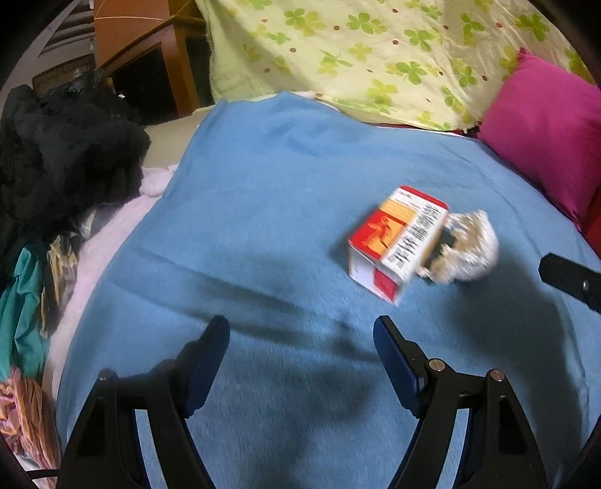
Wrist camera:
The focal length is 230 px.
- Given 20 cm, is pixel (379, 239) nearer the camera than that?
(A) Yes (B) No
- A
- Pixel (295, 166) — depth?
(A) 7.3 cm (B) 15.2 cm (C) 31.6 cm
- C
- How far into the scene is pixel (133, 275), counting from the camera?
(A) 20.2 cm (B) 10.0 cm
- A
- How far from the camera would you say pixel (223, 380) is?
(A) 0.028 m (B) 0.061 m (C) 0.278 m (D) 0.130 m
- D
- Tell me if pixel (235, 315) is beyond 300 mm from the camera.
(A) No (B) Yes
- A
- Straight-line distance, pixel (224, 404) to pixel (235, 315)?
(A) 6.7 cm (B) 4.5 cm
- A
